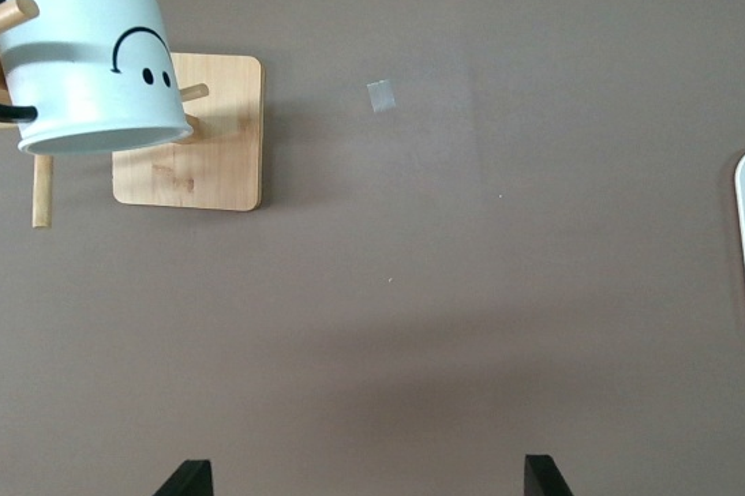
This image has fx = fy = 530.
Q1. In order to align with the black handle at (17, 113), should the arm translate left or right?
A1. left

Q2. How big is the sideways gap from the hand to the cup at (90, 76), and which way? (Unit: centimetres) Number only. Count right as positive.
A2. -16.0

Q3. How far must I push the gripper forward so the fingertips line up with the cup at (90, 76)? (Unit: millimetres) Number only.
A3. 132

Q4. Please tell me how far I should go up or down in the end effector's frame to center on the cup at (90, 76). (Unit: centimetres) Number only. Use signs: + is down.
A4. -15.6

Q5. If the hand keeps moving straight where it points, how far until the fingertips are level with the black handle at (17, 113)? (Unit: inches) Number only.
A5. 4.7

